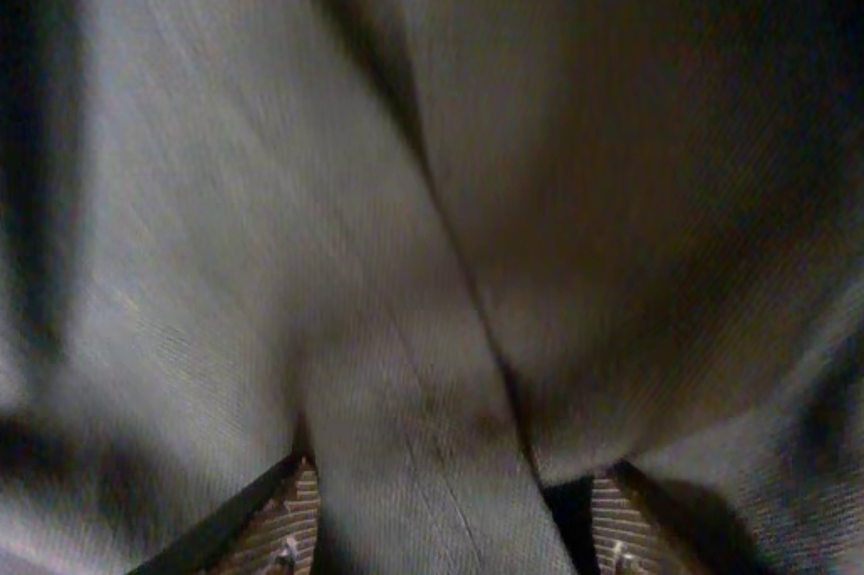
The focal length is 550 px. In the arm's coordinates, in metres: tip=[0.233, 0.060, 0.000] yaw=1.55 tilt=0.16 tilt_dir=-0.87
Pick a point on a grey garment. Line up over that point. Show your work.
Grey garment: at (527, 228)
Where the gripper would land: (453, 474)
Error right in the image ~ 0.009 m
Error up in the image ~ 0.044 m
Image right, in the arm's axes = (cos(yaw), sin(yaw)) = (cos(1.55), sin(1.55)) = (0.021, 1.000)
Image up, in the arm's axes = (-sin(yaw), cos(yaw)) = (-1.000, 0.021)
Move = error right * image right + error up * image up = 0.009 * (0.021, 1.000) + 0.044 * (-1.000, 0.021) = (-0.044, 0.010) m
New position = tip + move = (0.233, 0.060) + (-0.044, 0.010) = (0.189, 0.070) m
Length of the move = sqrt((-0.044)**2 + 0.010**2) = 0.045 m
Lined up before moving (within 0.02 m)? 0.045 >= 0.02, so no
